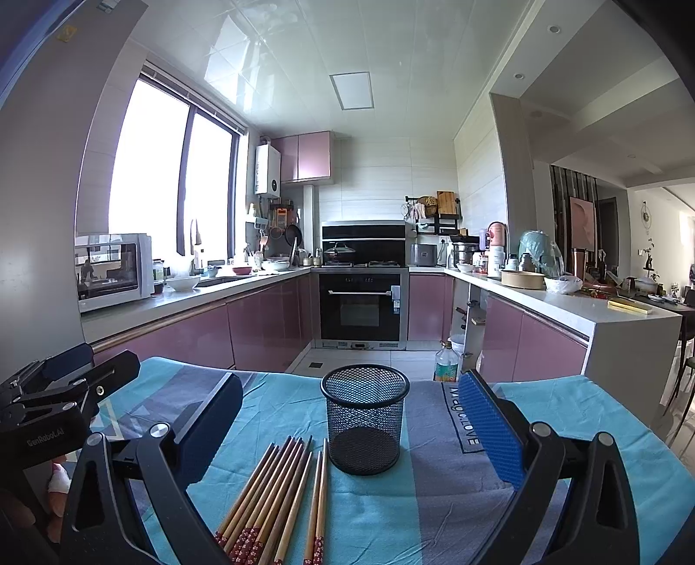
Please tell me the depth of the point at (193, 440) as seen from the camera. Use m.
Approx. 0.06m.
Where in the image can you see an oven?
(362, 304)
